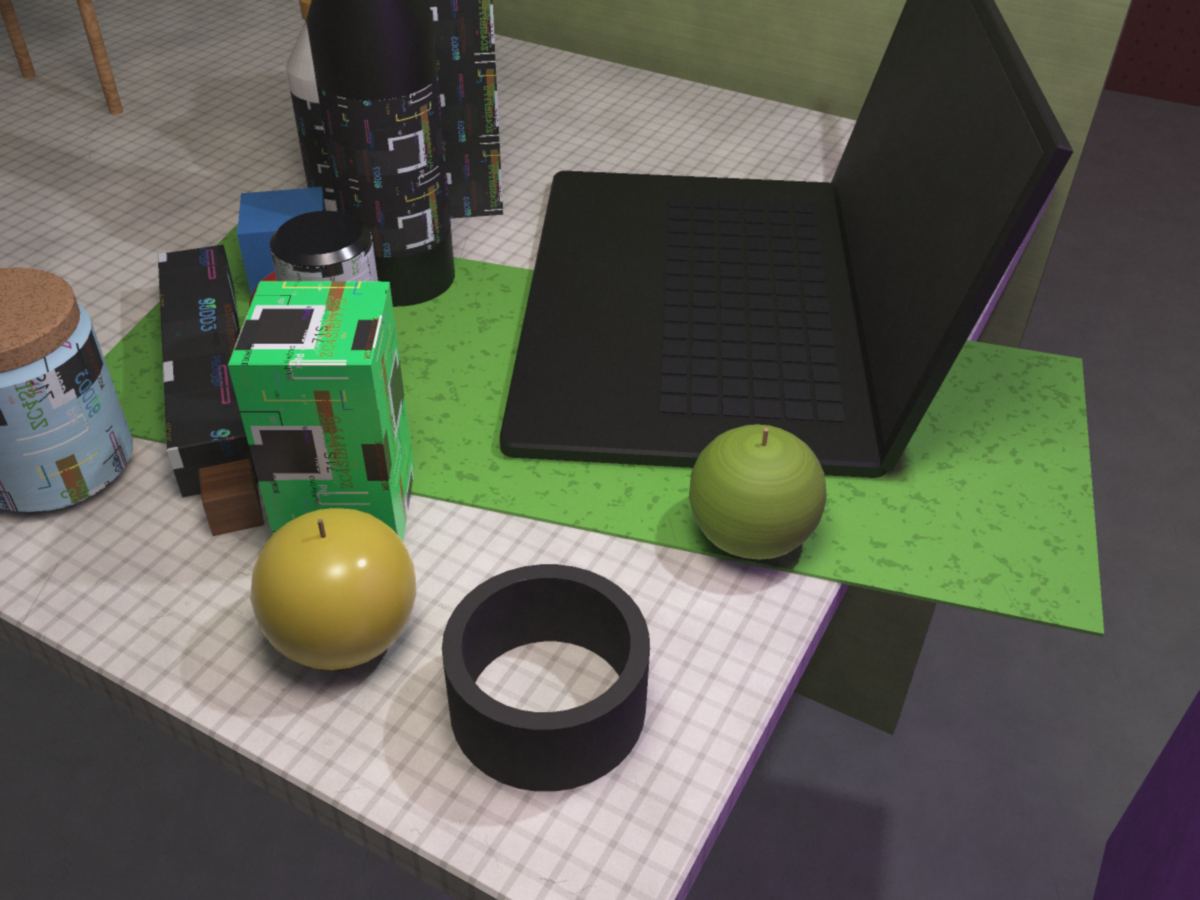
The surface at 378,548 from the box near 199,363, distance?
22.0cm.
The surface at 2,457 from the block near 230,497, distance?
11.8cm.
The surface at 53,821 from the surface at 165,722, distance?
105.7cm.
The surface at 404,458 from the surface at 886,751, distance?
110.1cm.
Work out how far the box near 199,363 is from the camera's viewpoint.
66.6cm.
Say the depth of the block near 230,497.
60.1cm.
